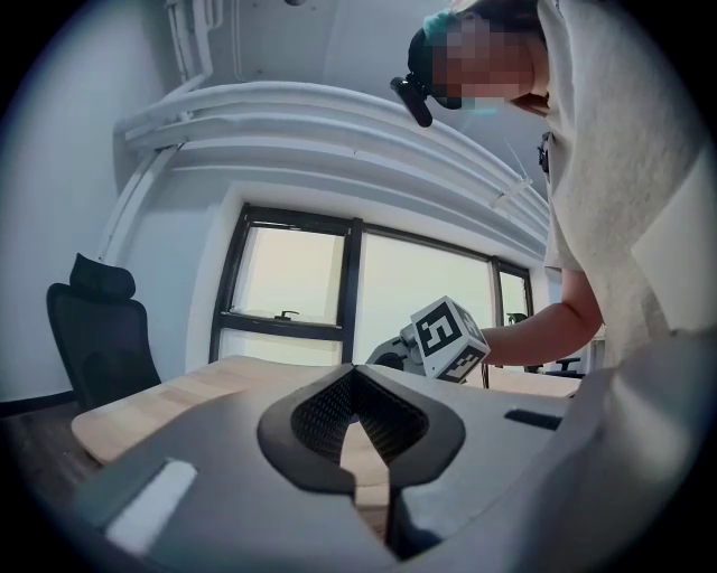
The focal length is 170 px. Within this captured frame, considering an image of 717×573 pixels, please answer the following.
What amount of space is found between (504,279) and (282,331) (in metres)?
2.412

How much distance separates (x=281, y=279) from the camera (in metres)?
1.181

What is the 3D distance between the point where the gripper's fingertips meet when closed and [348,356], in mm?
1071

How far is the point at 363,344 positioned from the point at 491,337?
3.568 feet

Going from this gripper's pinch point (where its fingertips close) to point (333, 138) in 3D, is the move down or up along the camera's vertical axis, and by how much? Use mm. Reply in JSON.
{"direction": "up", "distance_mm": 898}

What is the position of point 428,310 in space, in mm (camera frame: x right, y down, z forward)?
(93, 37, 206)

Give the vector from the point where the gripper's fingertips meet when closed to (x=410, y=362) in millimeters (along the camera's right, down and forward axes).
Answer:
(68, 59, 106)

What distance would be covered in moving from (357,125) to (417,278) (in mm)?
1210

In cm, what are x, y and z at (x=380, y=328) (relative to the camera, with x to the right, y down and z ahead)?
(18.8, 36.1, 126.5)

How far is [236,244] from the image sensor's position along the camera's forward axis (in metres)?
1.081

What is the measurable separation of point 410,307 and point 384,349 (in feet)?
3.878

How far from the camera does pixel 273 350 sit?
104.7cm

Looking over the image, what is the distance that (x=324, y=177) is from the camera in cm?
105.2

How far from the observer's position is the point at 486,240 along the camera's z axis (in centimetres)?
135.8

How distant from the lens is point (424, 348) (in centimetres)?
18.3

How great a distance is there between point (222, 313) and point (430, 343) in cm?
127.4

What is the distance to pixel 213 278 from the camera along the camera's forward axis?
89.1 cm

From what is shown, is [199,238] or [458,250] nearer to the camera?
[199,238]

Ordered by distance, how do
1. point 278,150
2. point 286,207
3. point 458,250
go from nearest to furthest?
point 278,150, point 286,207, point 458,250

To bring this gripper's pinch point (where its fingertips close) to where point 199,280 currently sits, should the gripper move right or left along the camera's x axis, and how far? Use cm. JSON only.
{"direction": "left", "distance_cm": 88.3}

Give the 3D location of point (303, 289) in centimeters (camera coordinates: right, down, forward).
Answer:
(-38.4, 5.6, 120.1)

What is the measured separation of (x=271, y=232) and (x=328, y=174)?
0.620m

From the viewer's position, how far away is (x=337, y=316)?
1173 millimetres

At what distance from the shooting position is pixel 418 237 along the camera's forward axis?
1461 millimetres

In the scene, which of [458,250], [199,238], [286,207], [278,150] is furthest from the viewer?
[458,250]

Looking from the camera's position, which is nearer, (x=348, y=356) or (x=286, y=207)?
(x=348, y=356)

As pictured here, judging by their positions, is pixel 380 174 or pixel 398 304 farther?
pixel 398 304
